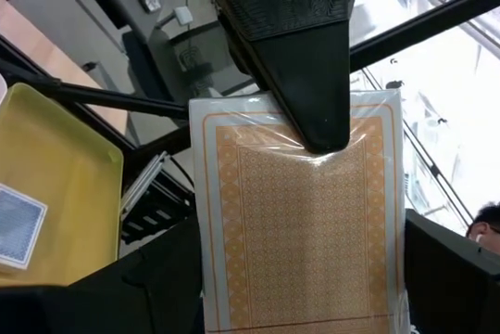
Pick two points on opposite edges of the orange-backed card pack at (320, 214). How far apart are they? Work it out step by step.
Real size: about 6.1 cm
Opposite edges: (198, 220), (404, 211)
Size in the image = sqrt((404 - 198)^2 + (220 - 211)^2) = 206 px
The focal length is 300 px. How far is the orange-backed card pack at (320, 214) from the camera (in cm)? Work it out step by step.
Depth = focal length * real size / size in the image = 300 * 6.1 / 206 = 8.9 cm
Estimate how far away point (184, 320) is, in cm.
8.4
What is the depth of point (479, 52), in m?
2.95
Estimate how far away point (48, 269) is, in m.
0.38
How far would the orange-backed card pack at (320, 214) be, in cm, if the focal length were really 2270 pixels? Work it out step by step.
Depth = focal length * real size / size in the image = 2270 * 6.1 / 206 = 67.2 cm
